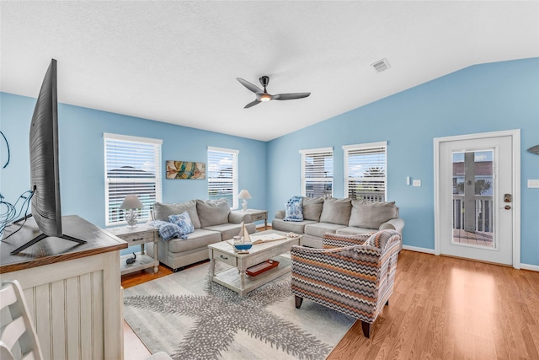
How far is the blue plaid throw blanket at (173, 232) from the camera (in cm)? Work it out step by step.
Opposite edges: (160, 235), (186, 234)
Real size ~ 38.2 cm
Size in the image = sqrt((186 - 160)**2 + (235 - 234)**2) = 26 px
Focal length ~ 230 px
Depth = focal length * real size / size in the image = 230 * 38.2 / 26 = 337.9 cm
